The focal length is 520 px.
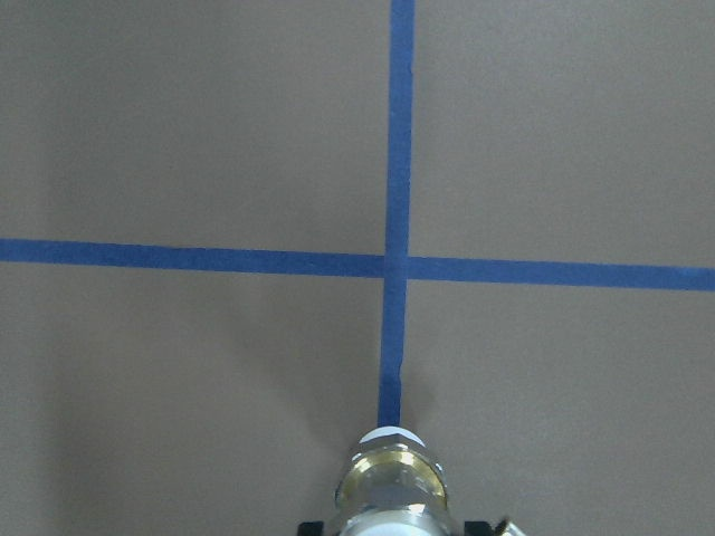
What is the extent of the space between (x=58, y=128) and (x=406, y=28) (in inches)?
6.08

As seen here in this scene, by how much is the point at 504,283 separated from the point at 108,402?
18.3cm

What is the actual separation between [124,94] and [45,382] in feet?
0.435

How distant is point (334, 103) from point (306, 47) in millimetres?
26

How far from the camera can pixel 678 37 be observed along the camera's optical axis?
0.213m

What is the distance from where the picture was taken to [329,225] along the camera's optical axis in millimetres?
223

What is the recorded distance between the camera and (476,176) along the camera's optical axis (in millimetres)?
220

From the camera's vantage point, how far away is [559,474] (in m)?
0.229

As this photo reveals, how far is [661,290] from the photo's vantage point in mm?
222

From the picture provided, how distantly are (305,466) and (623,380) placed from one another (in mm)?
145

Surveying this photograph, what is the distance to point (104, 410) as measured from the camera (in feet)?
0.762

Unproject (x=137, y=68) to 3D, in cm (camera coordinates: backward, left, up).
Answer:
(-22.0, 9.3, 8.6)

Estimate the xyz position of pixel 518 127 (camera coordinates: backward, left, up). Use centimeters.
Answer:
(-21.8, -6.8, 6.0)

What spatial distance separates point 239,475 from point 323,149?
0.490 feet

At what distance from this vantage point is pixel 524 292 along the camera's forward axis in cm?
22.3

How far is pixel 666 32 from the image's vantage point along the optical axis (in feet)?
0.700

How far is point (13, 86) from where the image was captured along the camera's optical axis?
0.728ft

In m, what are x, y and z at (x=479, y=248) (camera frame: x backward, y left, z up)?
(-0.222, -0.052, 0.009)
